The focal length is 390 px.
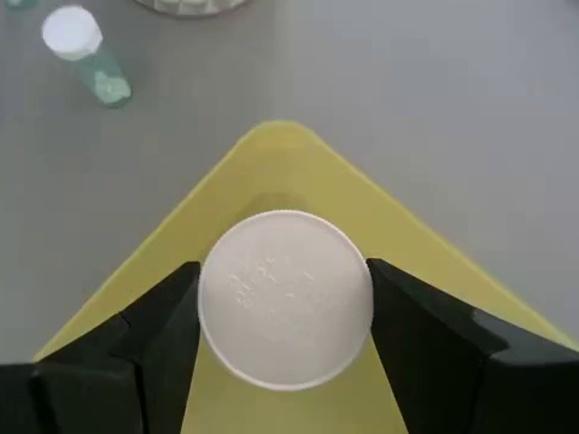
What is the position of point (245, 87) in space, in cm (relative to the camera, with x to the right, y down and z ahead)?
(-2.8, -8.2, 24.8)

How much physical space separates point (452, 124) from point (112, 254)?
0.710ft

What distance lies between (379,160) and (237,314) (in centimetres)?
16.8

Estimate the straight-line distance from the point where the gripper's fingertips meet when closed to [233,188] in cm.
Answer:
7.3

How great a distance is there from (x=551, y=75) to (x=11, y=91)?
13.54 inches

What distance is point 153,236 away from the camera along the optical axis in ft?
0.541

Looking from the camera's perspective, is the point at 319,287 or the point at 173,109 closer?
the point at 319,287

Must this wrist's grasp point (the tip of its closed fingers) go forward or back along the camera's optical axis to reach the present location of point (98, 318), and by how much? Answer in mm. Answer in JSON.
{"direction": "forward", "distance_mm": 47}

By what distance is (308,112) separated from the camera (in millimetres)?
245

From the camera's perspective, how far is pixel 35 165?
23.2cm

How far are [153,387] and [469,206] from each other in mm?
213

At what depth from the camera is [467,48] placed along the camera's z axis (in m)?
0.257

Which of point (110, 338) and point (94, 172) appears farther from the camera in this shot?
point (94, 172)

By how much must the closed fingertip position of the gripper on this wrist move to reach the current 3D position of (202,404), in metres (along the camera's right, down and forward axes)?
(-0.046, 0.080, 0.092)

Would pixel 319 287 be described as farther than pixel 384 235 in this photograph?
No

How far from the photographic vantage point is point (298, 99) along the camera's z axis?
24.7cm

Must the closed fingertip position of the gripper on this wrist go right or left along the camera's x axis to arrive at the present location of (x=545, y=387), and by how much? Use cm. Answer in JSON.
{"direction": "right", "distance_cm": 3.3}

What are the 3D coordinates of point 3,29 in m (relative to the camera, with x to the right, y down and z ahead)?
(-0.198, -0.130, 0.252)

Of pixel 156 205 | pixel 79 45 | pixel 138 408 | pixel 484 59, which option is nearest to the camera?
pixel 138 408

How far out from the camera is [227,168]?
0.172 meters

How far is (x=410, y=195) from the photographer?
0.235 metres

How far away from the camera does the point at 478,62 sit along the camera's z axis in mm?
255

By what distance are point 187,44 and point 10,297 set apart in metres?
0.191

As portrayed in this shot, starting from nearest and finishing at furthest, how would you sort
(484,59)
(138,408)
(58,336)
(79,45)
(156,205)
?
1. (138,408)
2. (58,336)
3. (79,45)
4. (156,205)
5. (484,59)

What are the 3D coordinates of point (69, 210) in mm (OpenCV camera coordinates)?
(-133, -4, 226)

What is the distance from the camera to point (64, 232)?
224 mm

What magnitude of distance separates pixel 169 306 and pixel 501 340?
0.195 feet
